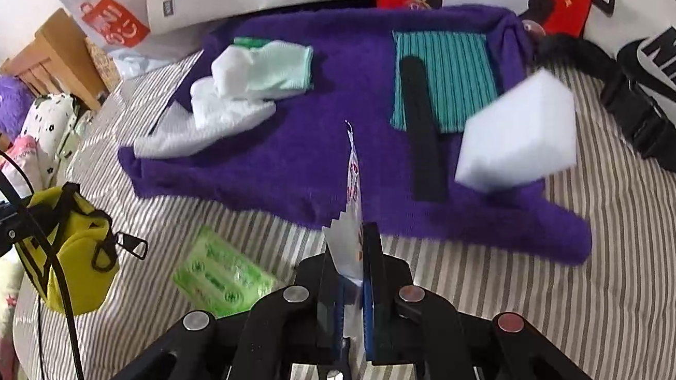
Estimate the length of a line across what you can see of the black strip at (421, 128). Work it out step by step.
Actual span ~ 2.5 cm
Opposite edges: (405, 131), (438, 127)
Span in the image = sqrt((438 - 405)**2 + (131 - 127)**2) = 33 px
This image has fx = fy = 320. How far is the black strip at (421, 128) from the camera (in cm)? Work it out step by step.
Distance = focal length * actual span / span in the image = 320 * 2.5 / 33 = 24.2 cm
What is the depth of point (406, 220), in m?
0.191
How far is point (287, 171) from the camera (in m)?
0.253
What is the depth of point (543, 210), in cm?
16.0
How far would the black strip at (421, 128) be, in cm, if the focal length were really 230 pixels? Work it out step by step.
Distance = focal length * actual span / span in the image = 230 * 2.5 / 33 = 17.4 cm
